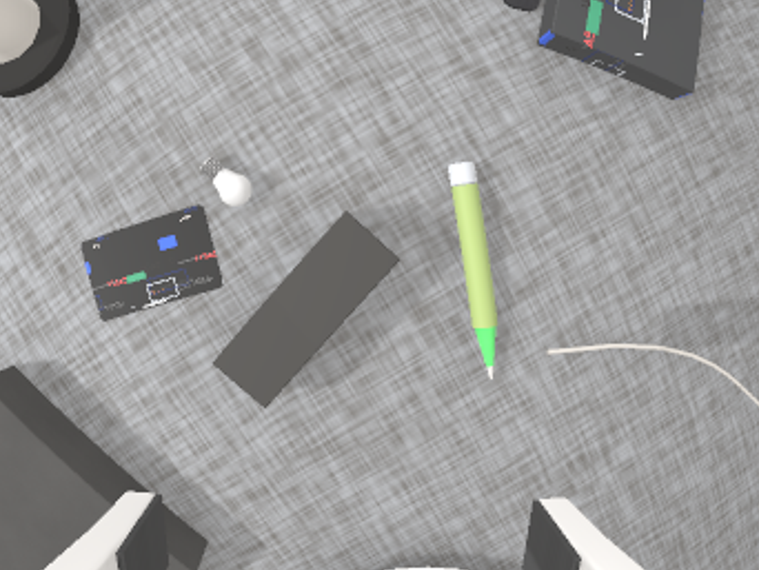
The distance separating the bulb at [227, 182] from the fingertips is 24.0 centimeters.
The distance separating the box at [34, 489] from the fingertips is 27.5 centimeters.
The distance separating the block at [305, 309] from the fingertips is 18.4 centimeters.
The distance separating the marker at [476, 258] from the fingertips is 23.1 centimeters.
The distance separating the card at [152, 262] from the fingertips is 25.8 centimeters.
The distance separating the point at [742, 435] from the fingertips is 39.5 centimeters.
